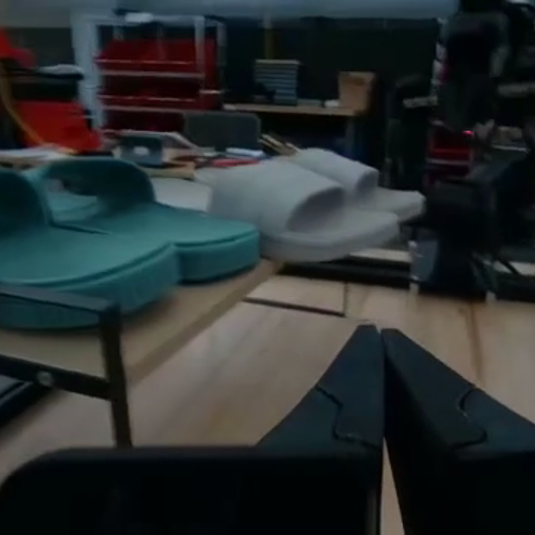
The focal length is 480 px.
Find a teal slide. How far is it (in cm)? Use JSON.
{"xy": [217, 242], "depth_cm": 31.7}
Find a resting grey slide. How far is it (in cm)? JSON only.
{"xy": [369, 198], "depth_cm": 48.1}
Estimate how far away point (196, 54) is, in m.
5.048
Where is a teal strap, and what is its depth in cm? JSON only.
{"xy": [109, 177], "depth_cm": 40.8}
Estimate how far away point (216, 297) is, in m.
0.304
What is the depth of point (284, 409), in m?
0.434
